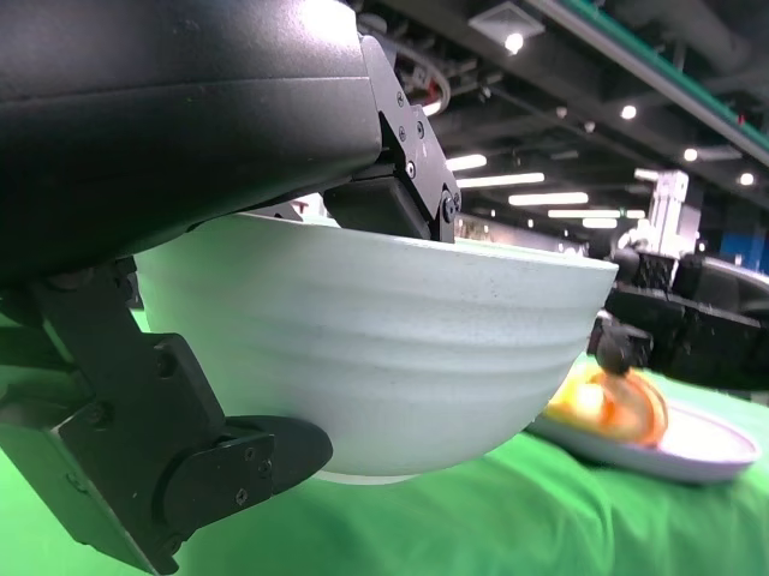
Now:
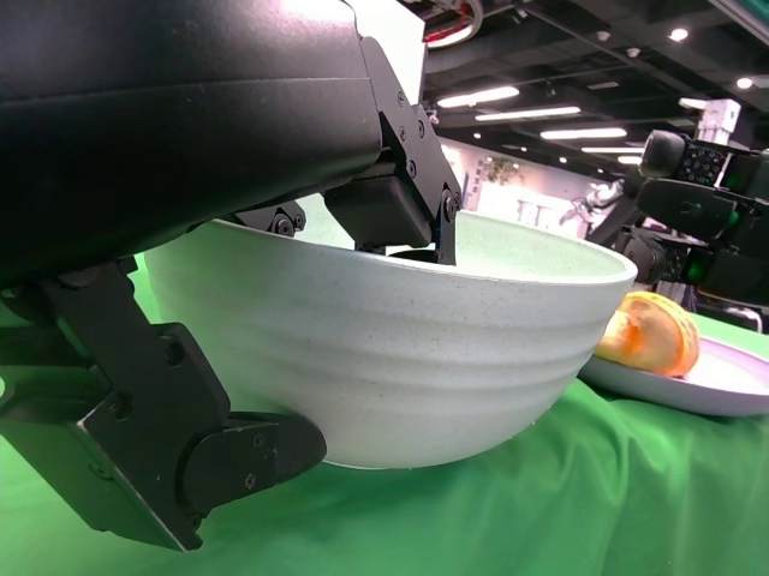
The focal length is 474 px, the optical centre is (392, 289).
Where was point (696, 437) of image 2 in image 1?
[672, 504]
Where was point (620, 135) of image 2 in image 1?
[583, 201]
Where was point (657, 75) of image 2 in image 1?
[613, 146]
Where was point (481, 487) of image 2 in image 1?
[484, 561]
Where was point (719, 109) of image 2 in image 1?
[670, 181]
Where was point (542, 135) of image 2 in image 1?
[510, 200]
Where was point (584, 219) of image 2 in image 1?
hidden
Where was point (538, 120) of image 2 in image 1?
[506, 187]
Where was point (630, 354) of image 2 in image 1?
[606, 427]
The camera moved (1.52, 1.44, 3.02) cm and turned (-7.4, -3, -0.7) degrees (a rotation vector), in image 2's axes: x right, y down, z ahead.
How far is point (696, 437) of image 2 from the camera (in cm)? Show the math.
Same point in image 1: (672, 504)
Lens distortion: small
With the camera's turn undone = (672, 504) rotated by (7.4, 3, 0.7) degrees = (689, 443)
Shift in x = 689 - 696 = -7 px, too small to triangulate
Depth ≈ 27.7 cm
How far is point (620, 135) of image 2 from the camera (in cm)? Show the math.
Same point in image 1: (583, 201)
Lens distortion: small
With the camera's turn undone = (583, 201) rotated by (7.4, 3, 0.7) degrees = (621, 135)
Shift in x = 621 - 620 = 1 px, too small to triangulate
Depth ≈ 583.9 cm
